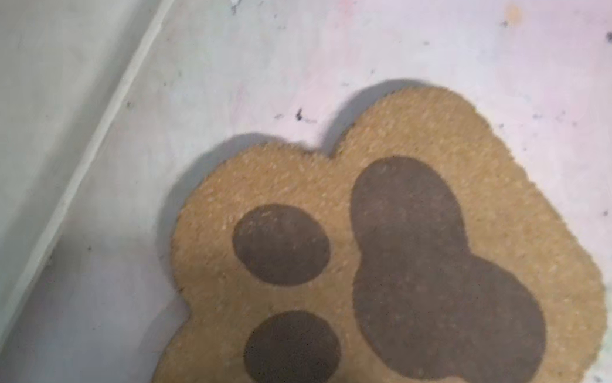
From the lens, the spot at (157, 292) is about 9.4 centimetres away.
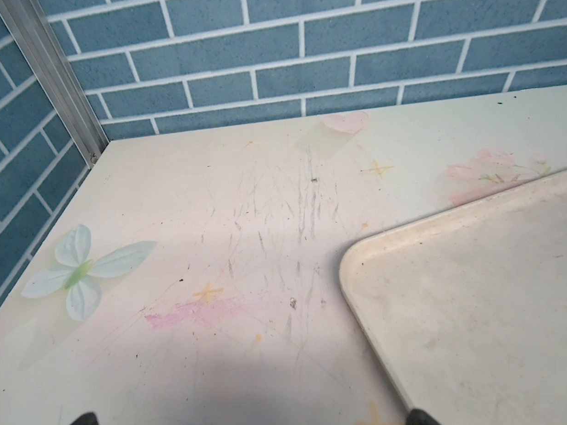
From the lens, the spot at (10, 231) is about 31.6 centimetres away.
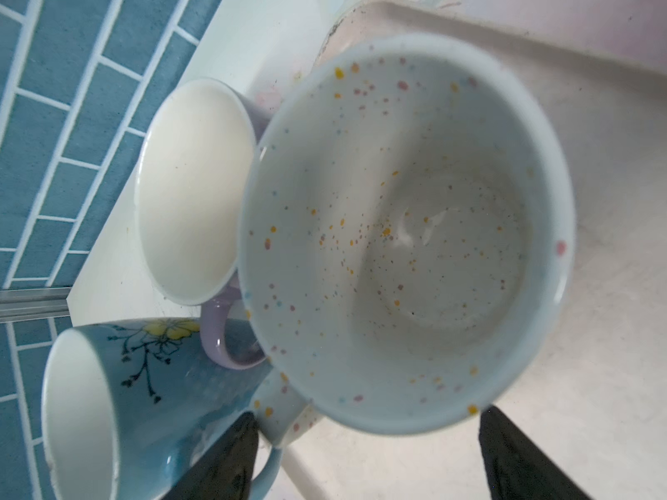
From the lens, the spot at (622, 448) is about 10.3 centimetres away.
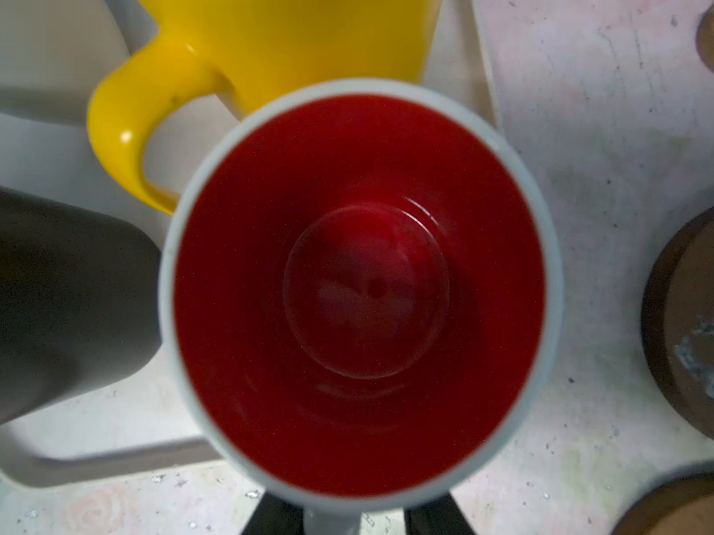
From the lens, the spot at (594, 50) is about 14.9 centimetres away.
